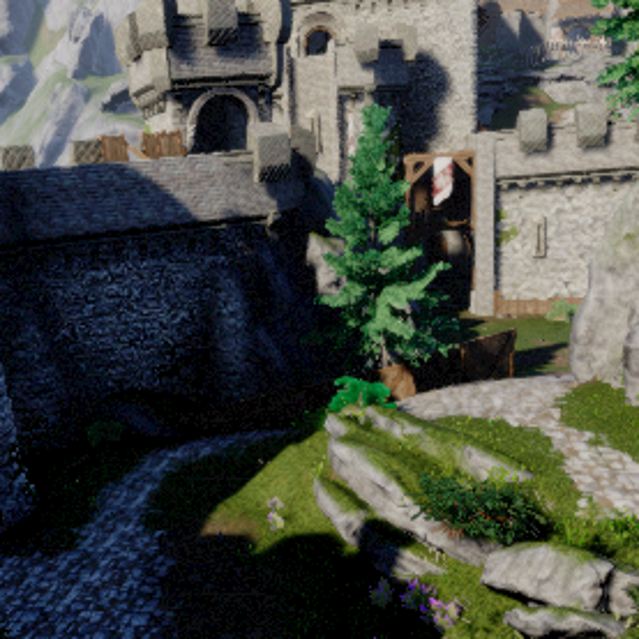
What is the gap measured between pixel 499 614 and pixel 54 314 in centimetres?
2001

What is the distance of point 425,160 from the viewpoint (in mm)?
46540

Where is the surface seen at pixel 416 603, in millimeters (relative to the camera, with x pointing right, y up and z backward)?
(1938, -6059, -15872)

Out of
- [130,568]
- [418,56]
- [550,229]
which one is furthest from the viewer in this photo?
[418,56]

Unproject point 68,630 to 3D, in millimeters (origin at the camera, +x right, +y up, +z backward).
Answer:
(-5781, -7112, -15801)

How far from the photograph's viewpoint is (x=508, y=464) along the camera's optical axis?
711 inches

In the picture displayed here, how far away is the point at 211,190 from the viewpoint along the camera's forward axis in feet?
96.7

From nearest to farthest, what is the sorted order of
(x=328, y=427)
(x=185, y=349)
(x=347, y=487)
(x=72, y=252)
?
(x=347, y=487) → (x=328, y=427) → (x=72, y=252) → (x=185, y=349)

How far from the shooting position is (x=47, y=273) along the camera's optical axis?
2756 centimetres

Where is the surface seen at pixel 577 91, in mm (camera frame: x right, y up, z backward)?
(24992, 22697, -80459)

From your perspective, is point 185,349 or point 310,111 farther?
point 310,111

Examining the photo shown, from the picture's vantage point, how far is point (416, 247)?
1091 inches

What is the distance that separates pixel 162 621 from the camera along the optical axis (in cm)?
1612

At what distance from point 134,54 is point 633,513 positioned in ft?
92.1

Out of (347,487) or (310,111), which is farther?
(310,111)

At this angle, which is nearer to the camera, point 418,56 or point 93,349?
point 93,349

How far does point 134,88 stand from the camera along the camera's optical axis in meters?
35.9

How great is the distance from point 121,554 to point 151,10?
2293cm

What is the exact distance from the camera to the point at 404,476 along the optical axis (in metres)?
18.0

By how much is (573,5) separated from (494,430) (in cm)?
7825

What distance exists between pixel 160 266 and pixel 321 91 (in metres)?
22.5

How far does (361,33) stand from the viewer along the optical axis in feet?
150

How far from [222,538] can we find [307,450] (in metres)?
4.48
